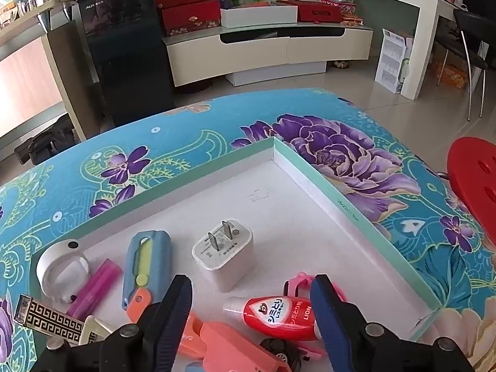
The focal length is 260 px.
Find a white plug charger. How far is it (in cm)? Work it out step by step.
Pixel: (222, 255)
Endpoints: (207, 271), (252, 232)
Size in pixels = √((252 − 207)² + (271 − 232)²) = 60 px
Physical size ≈ 4.1 cm
Depth = focal length × physical size ÷ size in pixels = 260 × 4.1 ÷ 60 = 17.8 cm
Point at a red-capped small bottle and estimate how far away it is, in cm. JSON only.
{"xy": [275, 314], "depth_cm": 14.8}
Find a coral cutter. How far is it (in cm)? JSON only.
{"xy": [237, 365], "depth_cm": 12.0}
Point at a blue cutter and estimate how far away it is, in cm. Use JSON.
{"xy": [144, 261], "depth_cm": 19.9}
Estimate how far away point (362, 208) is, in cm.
23.8
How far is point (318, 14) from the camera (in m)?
1.181
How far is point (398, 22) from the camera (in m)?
1.530
